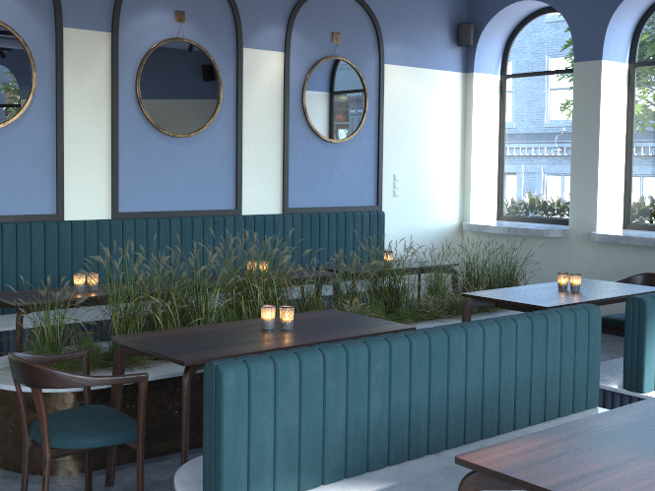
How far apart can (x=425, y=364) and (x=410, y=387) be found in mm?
113

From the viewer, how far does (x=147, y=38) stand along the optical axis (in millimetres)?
7259

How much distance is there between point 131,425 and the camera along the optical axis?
3807 mm

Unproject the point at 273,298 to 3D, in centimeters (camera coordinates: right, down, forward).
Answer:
(-35, 34, 567)

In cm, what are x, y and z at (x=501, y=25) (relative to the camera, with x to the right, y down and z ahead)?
(195, -247, 975)

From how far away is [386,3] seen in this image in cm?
900

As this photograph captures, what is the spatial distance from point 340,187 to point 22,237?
131 inches

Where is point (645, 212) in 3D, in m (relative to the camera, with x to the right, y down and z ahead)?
(3.19, -0.34, 8.85)

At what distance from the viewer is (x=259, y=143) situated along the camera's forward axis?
810cm

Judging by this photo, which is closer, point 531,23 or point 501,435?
point 501,435

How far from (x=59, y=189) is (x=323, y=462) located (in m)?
4.40

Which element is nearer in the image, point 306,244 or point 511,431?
point 511,431

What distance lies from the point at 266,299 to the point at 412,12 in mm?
4661

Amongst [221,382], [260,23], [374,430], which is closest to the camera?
[221,382]

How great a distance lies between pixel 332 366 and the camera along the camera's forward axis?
3169mm

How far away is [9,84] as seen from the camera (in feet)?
21.4

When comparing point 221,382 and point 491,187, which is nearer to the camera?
point 221,382

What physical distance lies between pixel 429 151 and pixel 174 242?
3367 millimetres

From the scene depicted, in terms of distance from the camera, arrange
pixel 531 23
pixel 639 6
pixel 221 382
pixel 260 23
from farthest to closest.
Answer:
pixel 531 23 → pixel 639 6 → pixel 260 23 → pixel 221 382

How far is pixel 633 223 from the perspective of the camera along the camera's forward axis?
8.96 metres

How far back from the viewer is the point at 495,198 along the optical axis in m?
10.2

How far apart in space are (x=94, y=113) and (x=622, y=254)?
5103 mm

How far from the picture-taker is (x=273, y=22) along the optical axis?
318 inches
